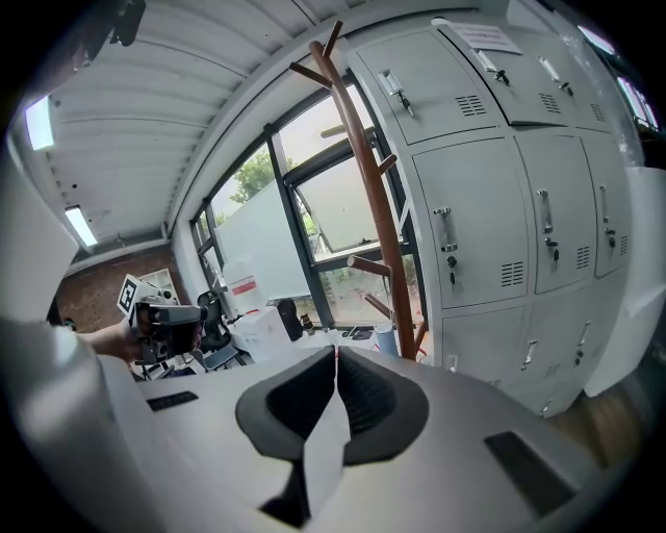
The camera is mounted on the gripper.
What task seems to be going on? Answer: Handling a hand-held gripper in an office
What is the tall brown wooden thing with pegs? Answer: It is a coat stand.
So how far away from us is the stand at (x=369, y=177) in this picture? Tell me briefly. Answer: It's roughly 0.24 m from the lens.
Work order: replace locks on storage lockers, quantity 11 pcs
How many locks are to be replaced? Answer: 11 pcs
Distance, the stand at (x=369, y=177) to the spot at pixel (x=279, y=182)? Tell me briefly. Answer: It comes to 1.42 m.
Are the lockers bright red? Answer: No, the lockers are light grey.
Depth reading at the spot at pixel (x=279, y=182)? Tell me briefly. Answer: Approximately 1.35 m.
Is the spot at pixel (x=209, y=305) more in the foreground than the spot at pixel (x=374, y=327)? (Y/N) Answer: N
